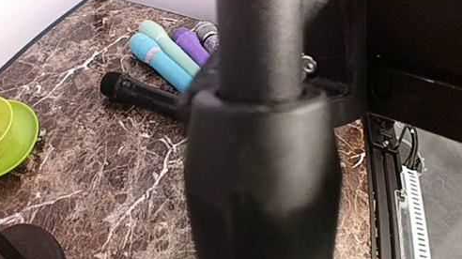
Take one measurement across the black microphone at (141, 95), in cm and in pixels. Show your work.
Physical size ≈ 3.7 cm
Opposite edges: (138, 106), (145, 83)
Size in pixels = √((145 - 138)² + (106 - 83)²) = 24 px
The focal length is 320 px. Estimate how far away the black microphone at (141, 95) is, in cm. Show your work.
Depth = focal length · physical size / size in pixels = 320 · 3.7 / 24 = 49.3 cm
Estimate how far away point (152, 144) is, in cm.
46.2
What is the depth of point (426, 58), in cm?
9.1
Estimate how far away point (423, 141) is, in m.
0.691
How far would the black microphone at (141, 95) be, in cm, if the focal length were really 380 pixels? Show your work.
Depth = focal length · physical size / size in pixels = 380 · 3.7 / 24 = 58.6 cm
